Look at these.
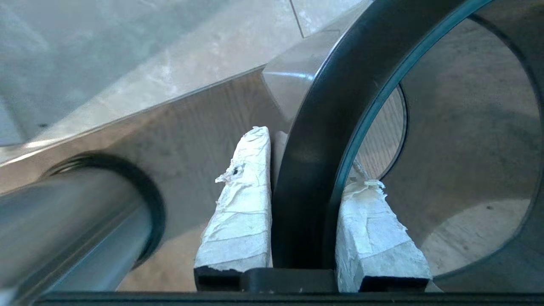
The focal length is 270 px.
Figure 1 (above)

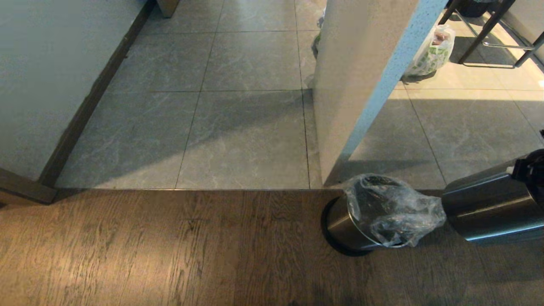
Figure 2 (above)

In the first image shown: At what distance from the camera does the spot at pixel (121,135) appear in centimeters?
50.1 centimeters
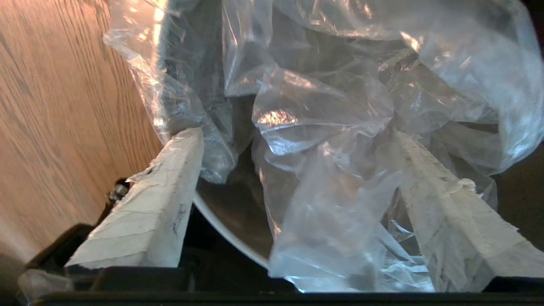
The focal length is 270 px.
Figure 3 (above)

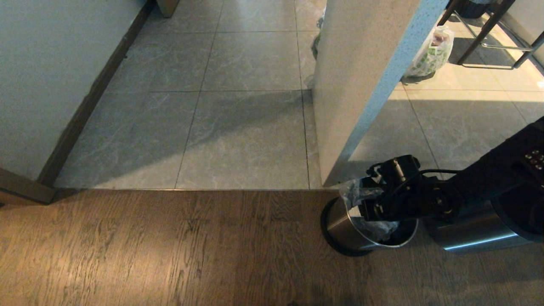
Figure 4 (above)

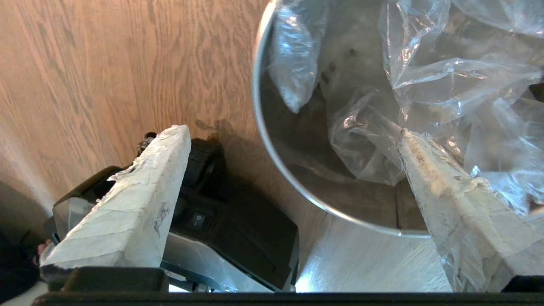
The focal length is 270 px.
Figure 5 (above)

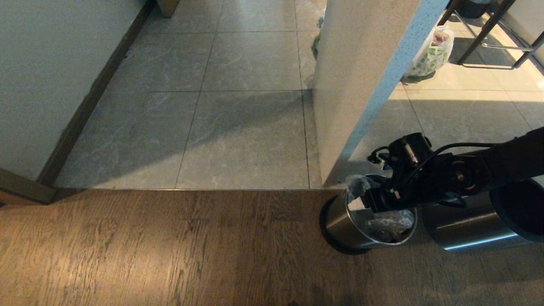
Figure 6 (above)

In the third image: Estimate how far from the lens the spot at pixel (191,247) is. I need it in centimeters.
40.4 centimeters
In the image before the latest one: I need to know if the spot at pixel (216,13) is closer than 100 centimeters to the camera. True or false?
true
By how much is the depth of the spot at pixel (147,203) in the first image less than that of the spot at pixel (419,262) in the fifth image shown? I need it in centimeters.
13.1 centimeters
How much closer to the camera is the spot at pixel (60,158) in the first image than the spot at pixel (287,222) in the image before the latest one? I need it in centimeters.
13.0 centimeters
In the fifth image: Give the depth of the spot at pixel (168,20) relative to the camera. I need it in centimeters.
48.2 centimeters
